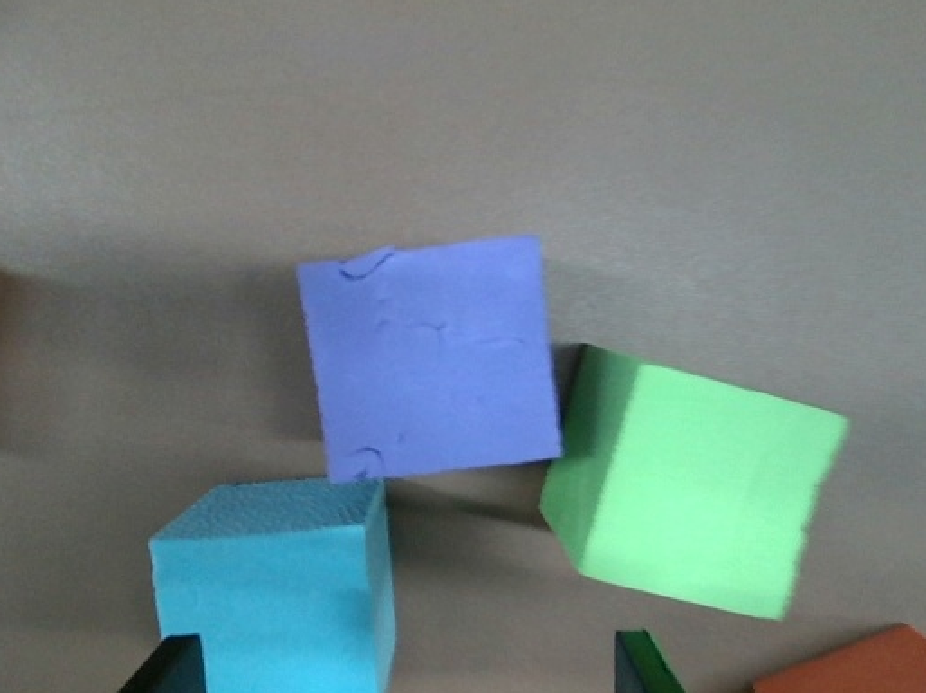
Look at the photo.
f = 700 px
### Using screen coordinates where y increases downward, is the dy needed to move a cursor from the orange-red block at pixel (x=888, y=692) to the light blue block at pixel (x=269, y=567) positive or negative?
negative

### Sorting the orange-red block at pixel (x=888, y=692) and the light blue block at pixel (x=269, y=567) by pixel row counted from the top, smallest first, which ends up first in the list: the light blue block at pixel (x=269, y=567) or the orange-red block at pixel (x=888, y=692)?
the light blue block

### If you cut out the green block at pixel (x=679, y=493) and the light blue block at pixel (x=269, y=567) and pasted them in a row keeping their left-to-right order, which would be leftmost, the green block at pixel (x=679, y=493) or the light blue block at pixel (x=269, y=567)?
the light blue block

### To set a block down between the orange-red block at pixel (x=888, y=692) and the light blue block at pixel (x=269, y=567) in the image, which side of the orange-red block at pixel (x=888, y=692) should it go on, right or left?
left

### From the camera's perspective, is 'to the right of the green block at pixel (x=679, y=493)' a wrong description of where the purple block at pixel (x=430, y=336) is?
yes

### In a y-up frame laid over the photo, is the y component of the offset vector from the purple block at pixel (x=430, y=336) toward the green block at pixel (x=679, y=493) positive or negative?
negative

